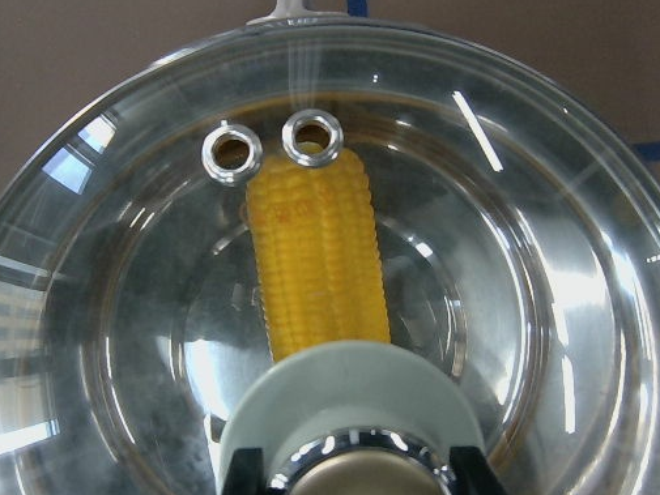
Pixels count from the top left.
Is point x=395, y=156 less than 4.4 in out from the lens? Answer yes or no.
No.
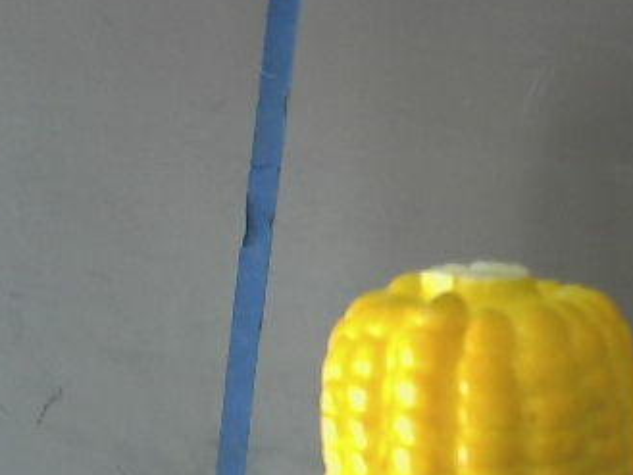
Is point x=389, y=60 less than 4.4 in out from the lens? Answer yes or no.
No.
